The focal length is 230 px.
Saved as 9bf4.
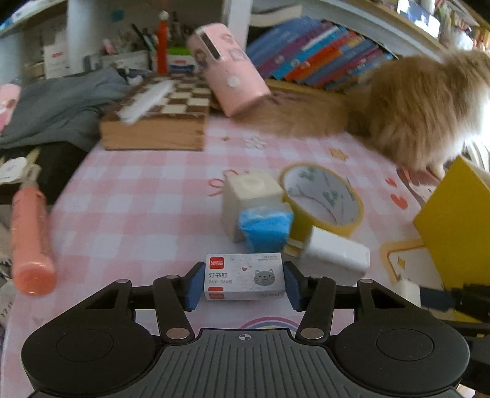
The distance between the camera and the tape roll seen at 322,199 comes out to 0.244 m.
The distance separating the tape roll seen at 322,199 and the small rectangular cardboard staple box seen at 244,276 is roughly 0.147 m.
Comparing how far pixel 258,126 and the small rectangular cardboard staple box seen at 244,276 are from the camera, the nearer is the small rectangular cardboard staple box seen at 244,276.
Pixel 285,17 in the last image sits 0.351 m from the camera.
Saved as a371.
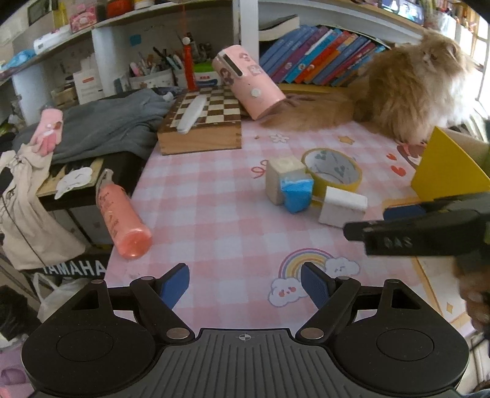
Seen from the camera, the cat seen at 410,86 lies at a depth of 0.341 m.
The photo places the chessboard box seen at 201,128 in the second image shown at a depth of 0.354 m.
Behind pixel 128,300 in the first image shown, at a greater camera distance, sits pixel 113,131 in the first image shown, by 0.173 m.
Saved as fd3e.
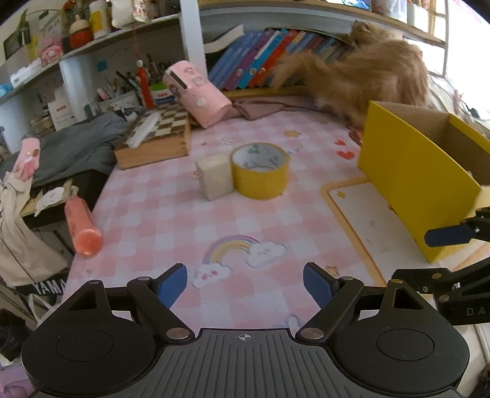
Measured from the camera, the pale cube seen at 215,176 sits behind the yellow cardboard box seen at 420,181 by 0.080 m.
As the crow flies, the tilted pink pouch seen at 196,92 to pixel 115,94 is 0.395 m.
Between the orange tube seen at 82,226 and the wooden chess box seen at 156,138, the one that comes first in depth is the orange tube.
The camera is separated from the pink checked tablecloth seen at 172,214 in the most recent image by 0.298 m.
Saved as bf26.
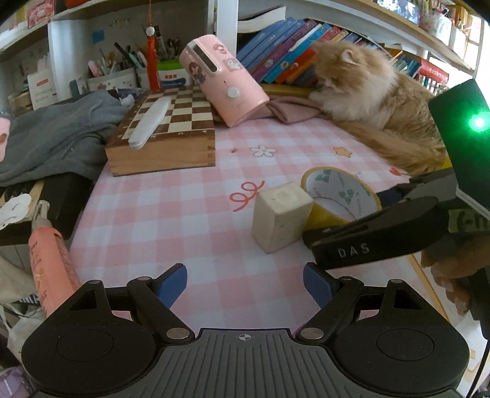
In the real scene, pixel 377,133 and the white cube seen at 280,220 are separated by 0.350 m, point to point.
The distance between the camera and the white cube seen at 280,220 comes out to 0.175 m.
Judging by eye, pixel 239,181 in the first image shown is 0.174 m from the camera.
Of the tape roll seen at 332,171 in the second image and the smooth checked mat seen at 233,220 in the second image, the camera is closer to the smooth checked mat.
